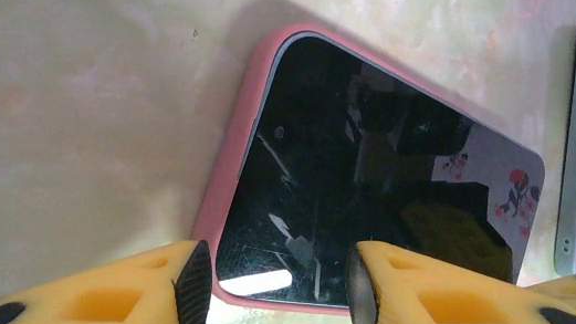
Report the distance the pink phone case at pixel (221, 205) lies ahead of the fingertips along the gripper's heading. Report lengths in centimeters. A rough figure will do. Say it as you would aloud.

One centimetre.

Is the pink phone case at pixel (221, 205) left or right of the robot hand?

Left.

